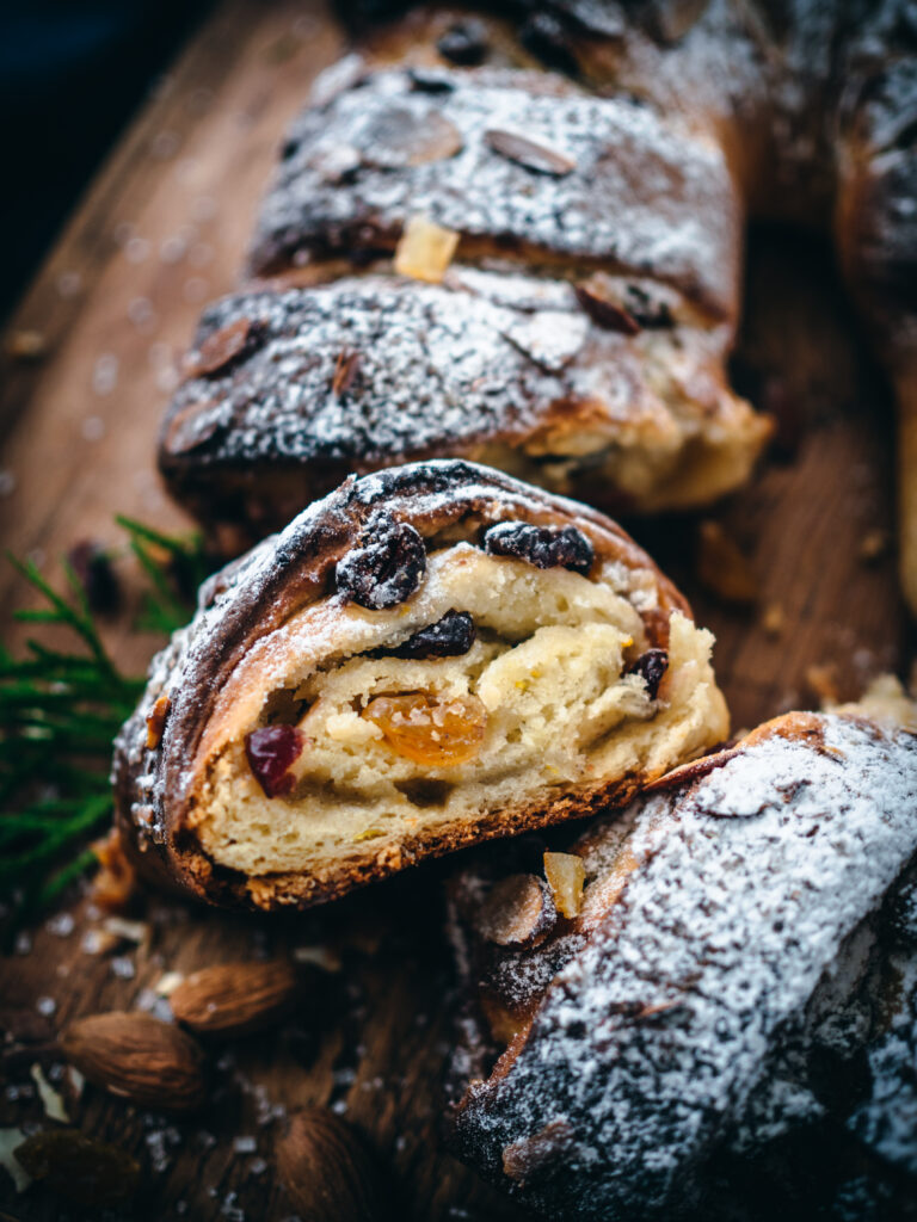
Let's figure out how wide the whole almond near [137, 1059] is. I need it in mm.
approximately 14 mm

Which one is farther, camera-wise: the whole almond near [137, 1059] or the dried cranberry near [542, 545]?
the whole almond

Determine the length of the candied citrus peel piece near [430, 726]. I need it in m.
approximately 0.016 m

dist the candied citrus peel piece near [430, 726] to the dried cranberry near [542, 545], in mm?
approximately 30 mm

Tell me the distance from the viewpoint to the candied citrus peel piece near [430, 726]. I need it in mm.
approximately 170 mm

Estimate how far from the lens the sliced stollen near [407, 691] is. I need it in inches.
approximately 6.8 in

